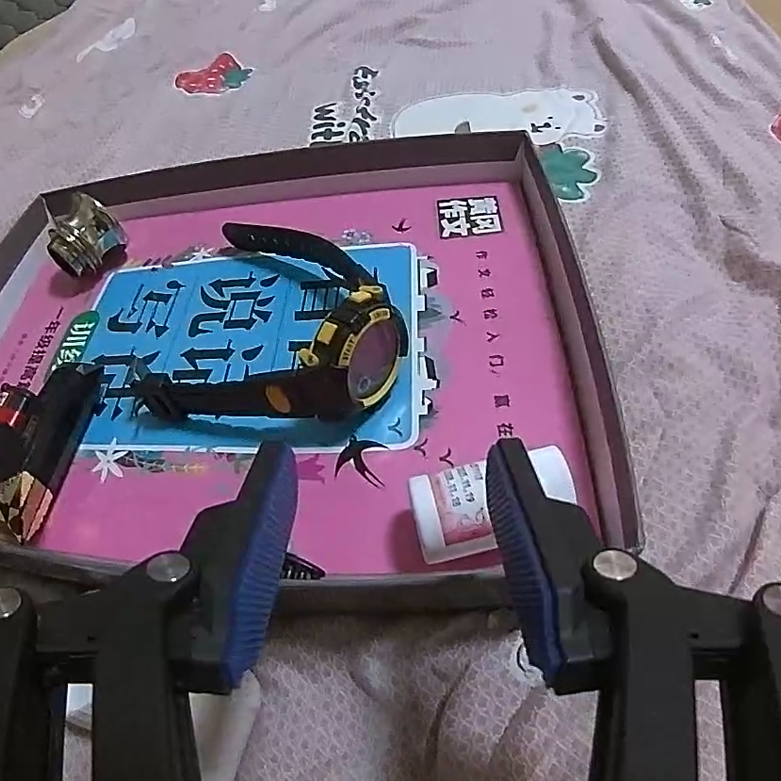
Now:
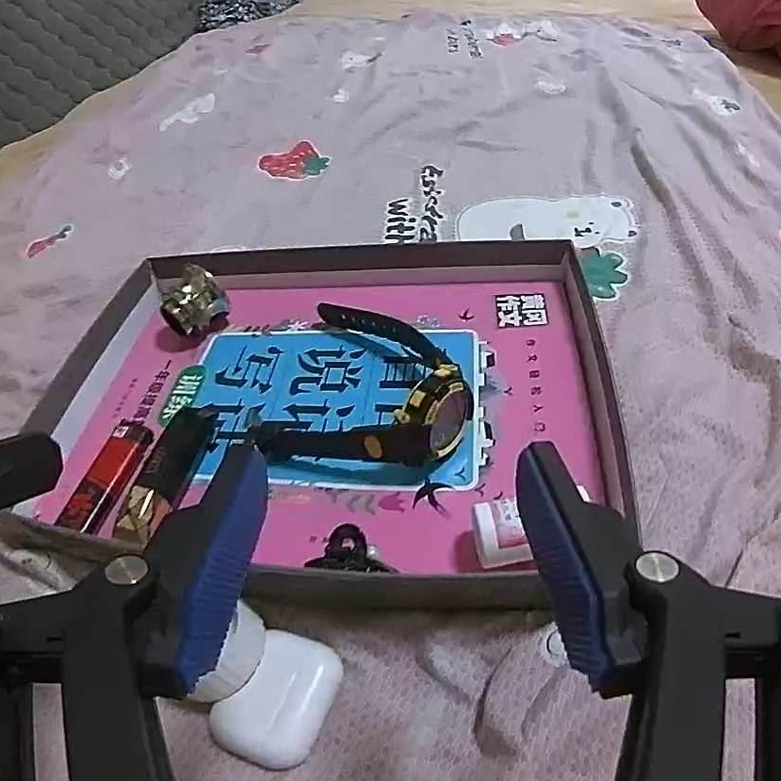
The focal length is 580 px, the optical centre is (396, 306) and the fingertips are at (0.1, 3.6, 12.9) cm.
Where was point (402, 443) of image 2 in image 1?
[314, 391]
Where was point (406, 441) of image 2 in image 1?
[318, 389]
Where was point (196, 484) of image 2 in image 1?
[81, 457]
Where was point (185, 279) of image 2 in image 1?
[73, 211]
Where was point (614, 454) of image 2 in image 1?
[595, 394]
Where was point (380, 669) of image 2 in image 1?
[306, 689]
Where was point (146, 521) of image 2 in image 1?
[19, 509]
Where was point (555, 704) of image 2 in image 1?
[532, 732]
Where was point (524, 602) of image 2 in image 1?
[485, 602]
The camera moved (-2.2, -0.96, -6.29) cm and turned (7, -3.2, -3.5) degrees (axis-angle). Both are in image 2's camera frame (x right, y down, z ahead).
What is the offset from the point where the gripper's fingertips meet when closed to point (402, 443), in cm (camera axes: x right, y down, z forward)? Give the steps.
Same point in image 1: (314, 391)
Lens distortion: small
Corrected for the turn = (314, 391) rotated by (-7, 3.2, 3.5) degrees = (338, 460)
Parallax in x = 338 - 402 = -64 px
Pixels from centre = 338 - 396 = -58 px
Depth = (focal length * move right - pixels from centre * move ahead) / parallax = (580 * (-2.2) - (-58) * (-6.29)) / (-64) = (-1276 - 364.82) / (-64) = -1640.82 / (-64) = 25.6 cm
Right of the camera: about 0.3 cm
Down from the camera: about 6.2 cm
From the fingertips = (right, down, depth) - fingertips = (0.3, 6.2, 25.6) - (0.1, 3.6, 12.9) = (0.2, 2.6, 12.7) cm
Between the fingers? no
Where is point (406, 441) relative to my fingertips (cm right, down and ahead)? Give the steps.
Same point in image 1: (318, 389)
Lens distortion: small
Corrected for the turn = (318, 389) rotated by (-7, 3.2, 3.5) degrees = (342, 458)
Parallax in x = 342 - 406 = -64 px
Pixels from centre = 342 - 396 = -54 px
Depth = (focal length * move right - pixels from centre * move ahead) / parallax = (580 * (-2.2) - (-54) * (-6.29)) / (-64) = (-1276 - 339.66) / (-64) = -1615.66 / (-64) = 25.2 cm
Right of the camera = (x - centre x) * depth / focal length = (406 - 396) * 25.2 / 580 = 0.4 cm
Down from the camera = (y - centre y) * depth / focal length = (441 - 306) * 25.2 / 580 = 5.9 cm
From the fingertips = (right, down, depth) - fingertips = (0.4, 5.9, 25.2) - (0.1, 3.6, 12.9) = (0.3, 2.3, 12.3) cm
Between the fingers? no
